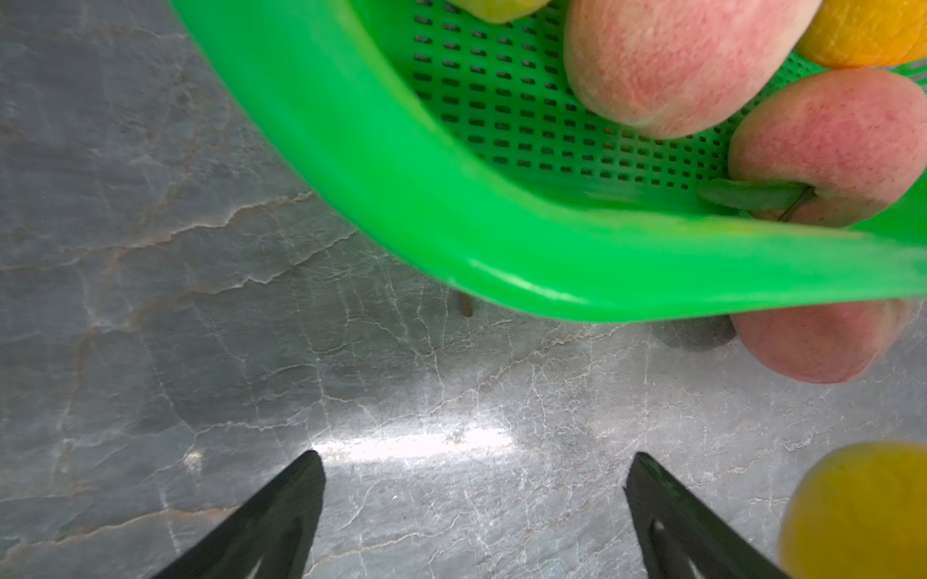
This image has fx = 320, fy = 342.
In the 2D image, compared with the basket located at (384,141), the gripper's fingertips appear lower.
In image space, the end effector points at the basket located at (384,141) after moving up.
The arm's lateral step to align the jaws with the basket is 0.010 metres left.
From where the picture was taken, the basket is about 0.037 metres away.
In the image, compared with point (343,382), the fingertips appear lower.
